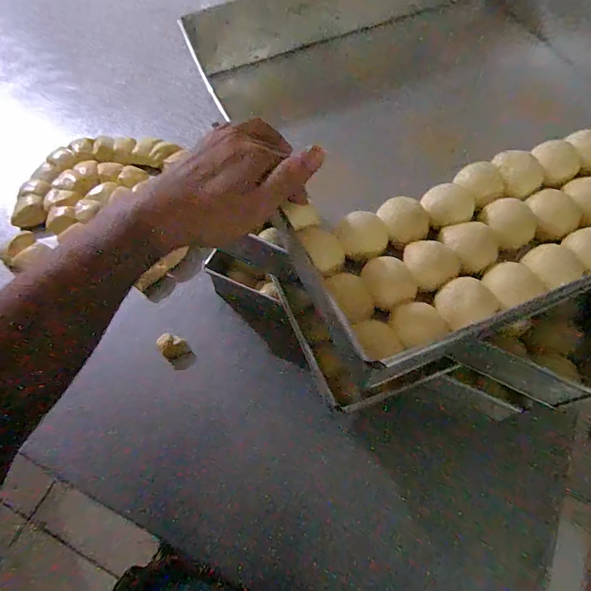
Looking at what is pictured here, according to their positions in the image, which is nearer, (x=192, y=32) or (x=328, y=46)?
(x=192, y=32)

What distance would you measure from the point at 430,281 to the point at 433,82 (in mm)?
337

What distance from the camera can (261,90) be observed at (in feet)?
1.589

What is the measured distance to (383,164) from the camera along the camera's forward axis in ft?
1.744

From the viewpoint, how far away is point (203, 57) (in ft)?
1.430

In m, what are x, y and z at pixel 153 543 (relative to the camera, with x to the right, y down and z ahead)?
(-0.142, 0.248, 0.373)

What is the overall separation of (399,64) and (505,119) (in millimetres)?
150

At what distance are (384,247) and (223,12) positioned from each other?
0.325m

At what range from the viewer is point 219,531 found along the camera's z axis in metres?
0.398

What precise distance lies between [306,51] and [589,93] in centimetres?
33.2

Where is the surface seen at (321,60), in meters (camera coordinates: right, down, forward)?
(0.033, -0.293, 0.496)

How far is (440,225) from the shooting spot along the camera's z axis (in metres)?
0.332

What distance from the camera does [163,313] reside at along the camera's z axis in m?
0.524

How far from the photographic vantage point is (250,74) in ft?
1.550

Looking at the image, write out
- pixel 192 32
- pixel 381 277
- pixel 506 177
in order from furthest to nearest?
pixel 192 32, pixel 506 177, pixel 381 277

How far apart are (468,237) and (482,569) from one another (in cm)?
25.0

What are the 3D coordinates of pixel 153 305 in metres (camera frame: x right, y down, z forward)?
(-0.195, 0.015, 0.525)

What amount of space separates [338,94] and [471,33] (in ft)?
0.573

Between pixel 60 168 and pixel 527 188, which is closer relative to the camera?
pixel 527 188

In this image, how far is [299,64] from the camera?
49.1 centimetres

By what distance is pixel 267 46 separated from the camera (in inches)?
18.46

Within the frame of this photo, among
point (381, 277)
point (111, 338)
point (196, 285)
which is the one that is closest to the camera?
point (381, 277)

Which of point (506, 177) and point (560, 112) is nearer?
point (506, 177)
